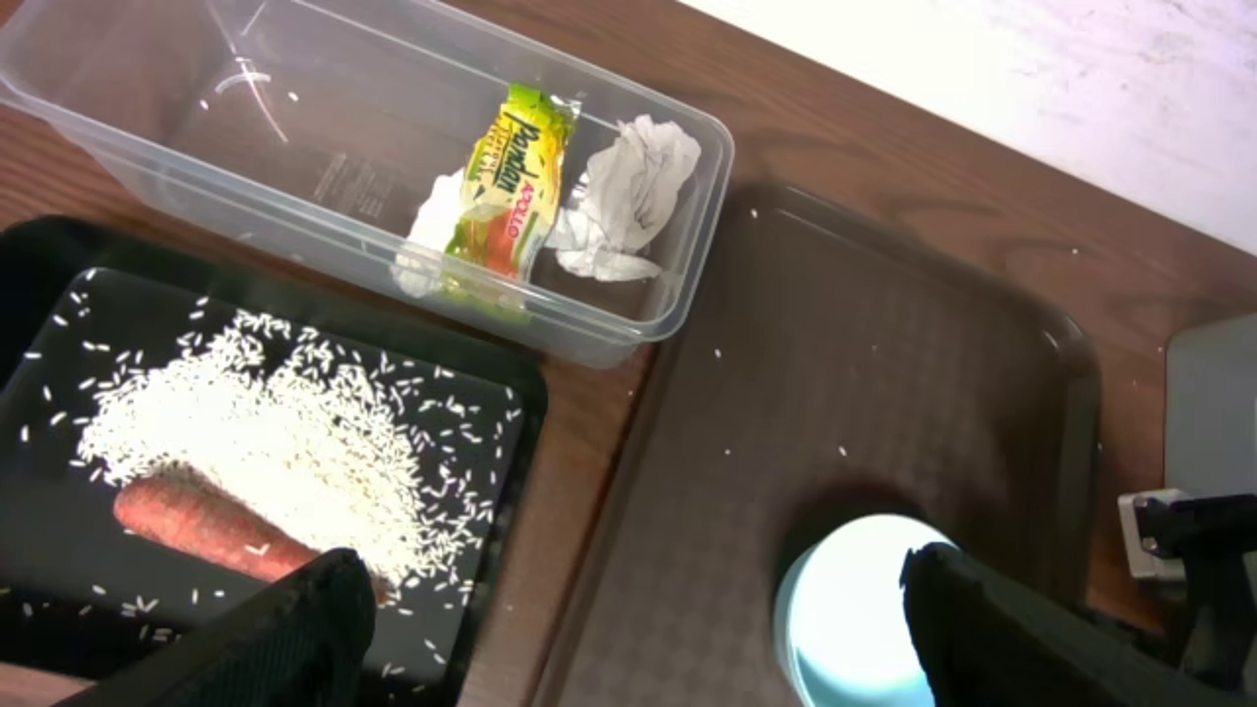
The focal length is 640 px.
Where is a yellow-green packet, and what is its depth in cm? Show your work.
Pixel: (507, 177)
Edge pixels: (465, 165), (561, 195)
Apparent size = √((561 − 465)² + (195 − 165)²) = 101 px
True size ≈ 5.5 cm
Depth = focal length × true size / apparent size = 640 × 5.5 / 101 = 34.9 cm
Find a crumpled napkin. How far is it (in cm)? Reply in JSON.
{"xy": [629, 197], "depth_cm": 35.7}
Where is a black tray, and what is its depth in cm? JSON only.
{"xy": [101, 275], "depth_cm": 33.9}
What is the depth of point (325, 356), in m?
0.352
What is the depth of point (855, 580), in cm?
36.9
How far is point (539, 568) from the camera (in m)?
0.344
